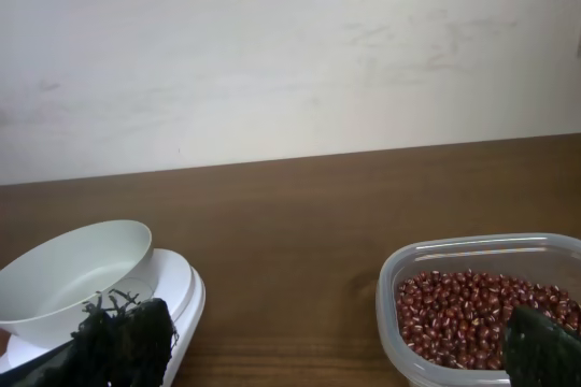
> If a spotlight crossed the photo starting at the left edge, would it light the scale at 180,289 after or before lighting the centre?
before
> With the camera held level facing south, which way from centre lies the white bowl at 94,259, west or east?
east
> Suppose I mirror this picture across its vertical axis. Would the white bowl at 94,259 then appear on the right or left?
right
> Is the claim 'the scale at 180,289 is not on the left side of the photo' correct?
no
